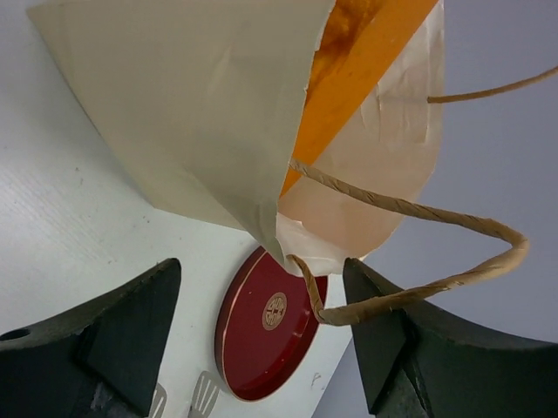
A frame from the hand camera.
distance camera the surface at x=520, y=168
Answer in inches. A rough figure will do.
~19in

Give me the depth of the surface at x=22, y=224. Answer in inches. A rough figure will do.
~11in

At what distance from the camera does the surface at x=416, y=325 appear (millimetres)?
~82mm

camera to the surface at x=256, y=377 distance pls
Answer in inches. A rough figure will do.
~24in

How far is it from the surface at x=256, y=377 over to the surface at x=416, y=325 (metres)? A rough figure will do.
~0.59m

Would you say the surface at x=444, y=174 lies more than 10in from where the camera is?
yep

